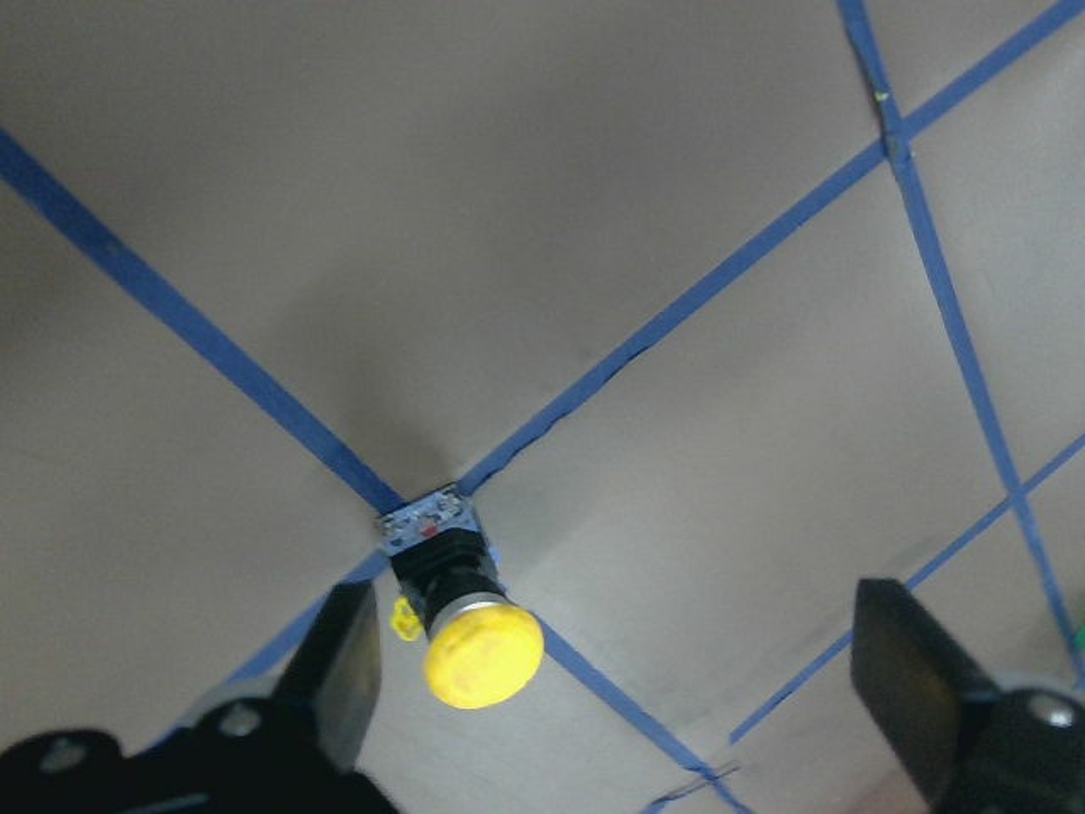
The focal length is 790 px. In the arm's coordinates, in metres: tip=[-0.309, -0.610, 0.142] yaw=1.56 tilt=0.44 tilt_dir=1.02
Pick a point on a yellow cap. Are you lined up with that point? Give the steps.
Yellow cap: at (484, 657)
Where the gripper would land: (446, 364)
Offset right in the image ≈ -0.012 m (measured parallel to the ground, though from here the point appears right of the landing spot)
Offset up in the image ≈ -0.065 m
Image right, in the arm's axes = (cos(yaw), sin(yaw)) = (cos(1.56), sin(1.56)) = (0.011, 1.000)
Image up, in the arm's axes = (-sin(yaw), cos(yaw)) = (-1.000, 0.011)
Move = offset right · image right + offset up · image up = -0.012 · (0.011, 1.000) + (-0.065) · (-1.000, 0.011) = (0.065, -0.013) m
Target = tip + move = (-0.309, -0.610) + (0.065, -0.013) = (-0.244, -0.623) m
Length of the move = √(0.065² + (-0.013)²) = 0.066 m
Lined up (within 0.02 m)? 0.066 ≥ 0.02, so no
